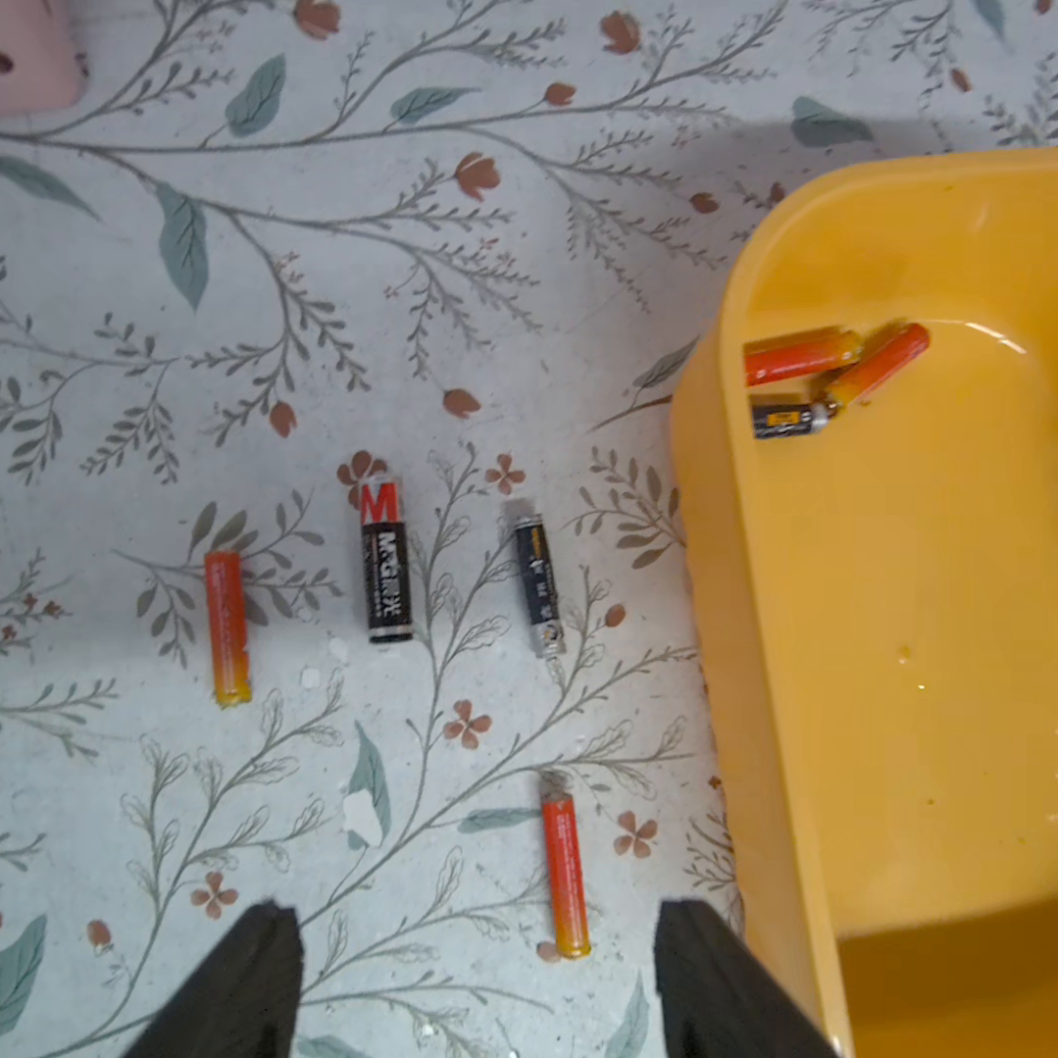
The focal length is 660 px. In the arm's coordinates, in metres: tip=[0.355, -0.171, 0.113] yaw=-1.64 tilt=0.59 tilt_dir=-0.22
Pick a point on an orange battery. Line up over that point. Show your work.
Orange battery: at (223, 563)
Going straight down, the gripper lands at: (462, 781)
Error right in the image ≈ -0.071 m
Error up in the image ≈ 0.062 m
Image right, in the arm's axes = (cos(yaw), sin(yaw)) = (cos(-1.64), sin(-1.64)) = (-0.069, -0.998)
Image up, in the arm's axes = (-sin(yaw), cos(yaw)) = (0.998, -0.069)
Move = error right × image right + error up × image up = -0.071 × (-0.069, -0.998) + 0.062 × (0.998, -0.069) = (0.067, 0.067) m
Goal = tip + move = (0.355, -0.171) + (0.067, 0.067) = (0.422, -0.104) m
Distance to move = √(0.067² + 0.067²) = 0.095 m
Already lined up (within 0.02 m)? 0.095 ≥ 0.02, so no
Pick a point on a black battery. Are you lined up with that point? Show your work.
Black battery: at (379, 493)
Going straight down, the gripper lands at: (462, 781)
Error right in the image ≈ -0.026 m
Error up in the image ≈ 0.082 m
Image right, in the arm's axes = (cos(yaw), sin(yaw)) = (cos(-1.64), sin(-1.64)) = (-0.069, -0.998)
Image up, in the arm's axes = (-sin(yaw), cos(yaw)) = (0.998, -0.069)
Move = error right × image right + error up × image up = -0.026 × (-0.069, -0.998) + 0.082 × (0.998, -0.069) = (0.084, 0.020) m
Goal = tip + move = (0.355, -0.171) + (0.084, 0.020) = (0.439, -0.151) m
Distance to move = √(0.084² + 0.020²) = 0.086 m
Lined up (within 0.02 m)? 0.086 ≥ 0.02, so no
